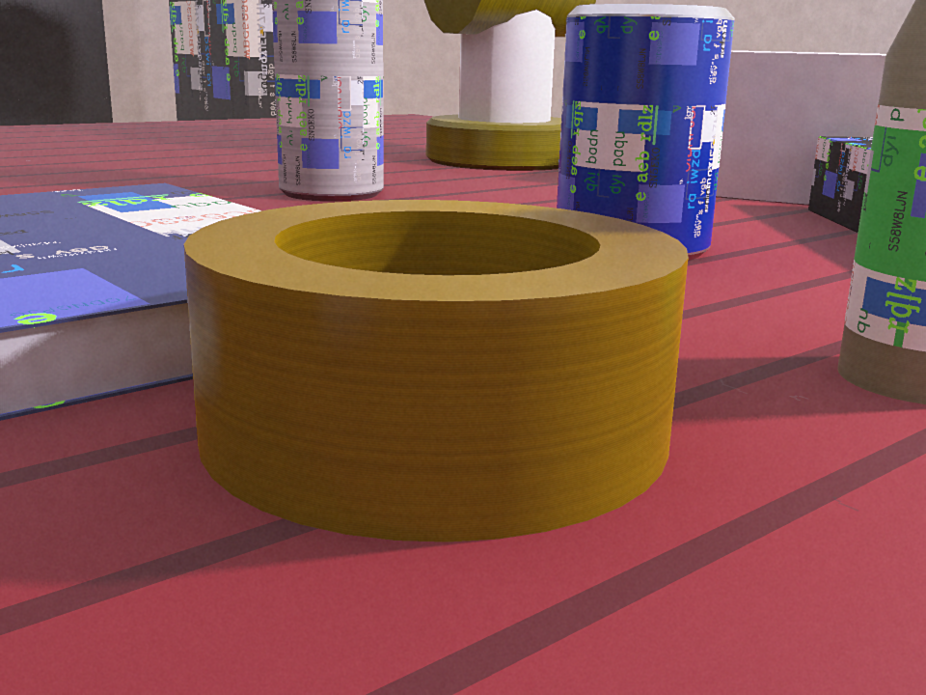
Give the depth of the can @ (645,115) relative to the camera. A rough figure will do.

Its depth is about 397 millimeters.

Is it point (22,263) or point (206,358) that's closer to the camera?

Point (206,358) sits closer.

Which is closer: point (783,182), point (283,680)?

Should be point (283,680).

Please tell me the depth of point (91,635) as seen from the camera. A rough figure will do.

That's 149 millimeters.

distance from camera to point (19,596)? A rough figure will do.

Looks like 159 millimeters.

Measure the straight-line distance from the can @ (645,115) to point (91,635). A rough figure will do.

Best guess: 319 millimeters.

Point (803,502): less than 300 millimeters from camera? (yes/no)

Yes.

